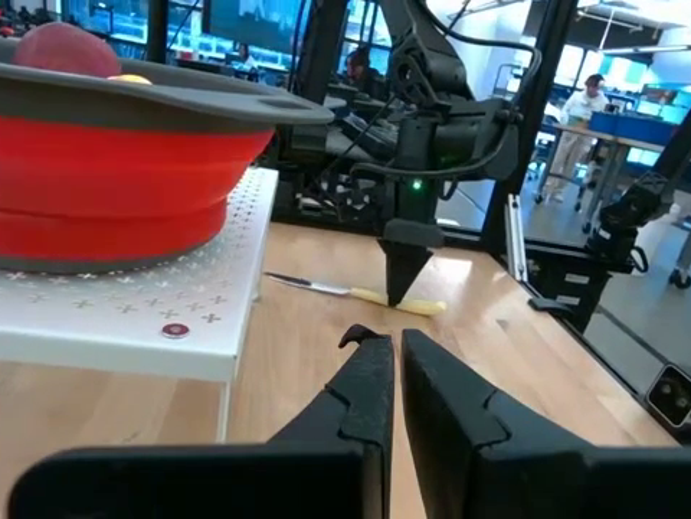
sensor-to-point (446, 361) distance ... 0.087 m.
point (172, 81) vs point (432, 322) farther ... Point (432, 322).
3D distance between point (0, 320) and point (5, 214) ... 0.040 m.
